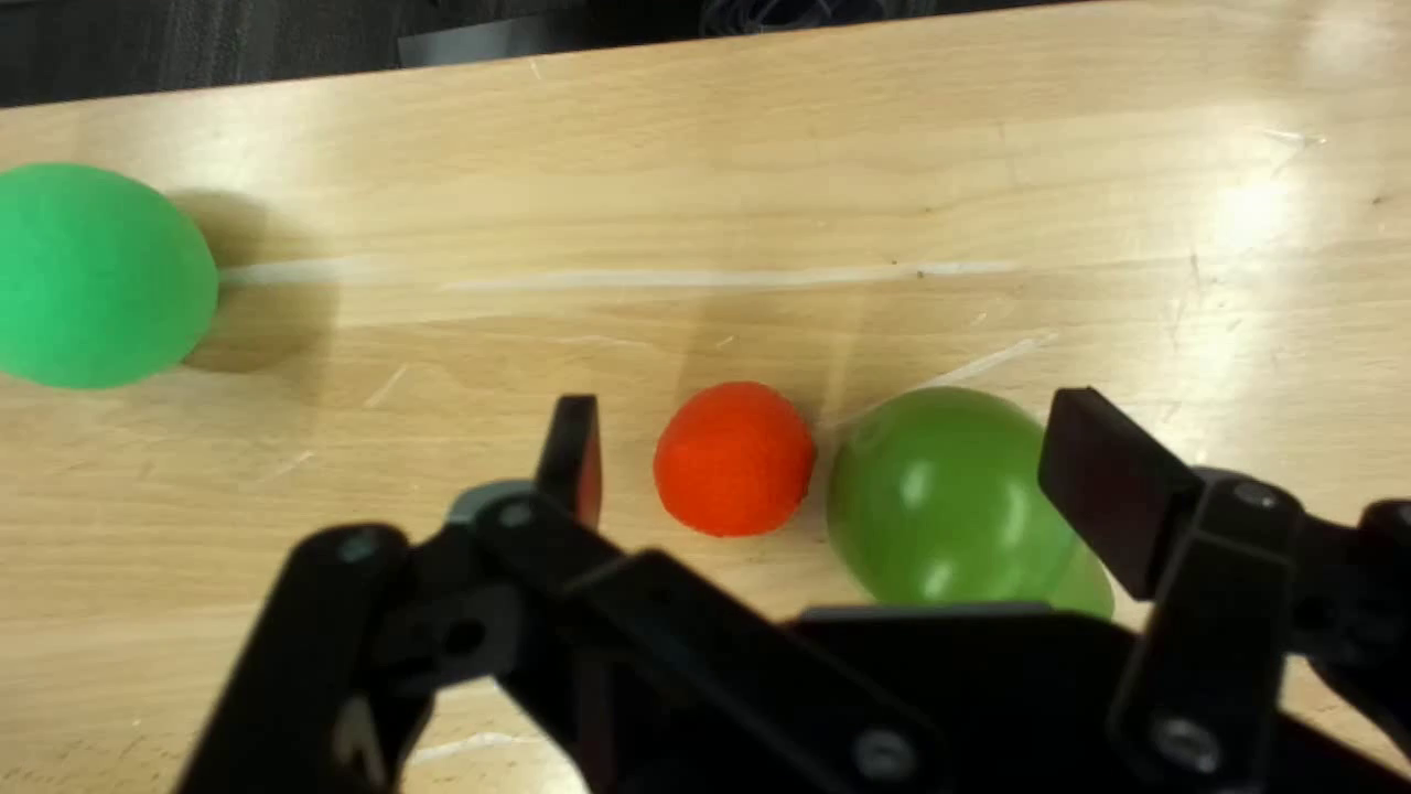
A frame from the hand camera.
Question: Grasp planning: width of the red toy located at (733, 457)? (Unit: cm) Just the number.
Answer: 4.4

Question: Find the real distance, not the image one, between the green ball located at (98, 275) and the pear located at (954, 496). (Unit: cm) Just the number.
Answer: 21.9

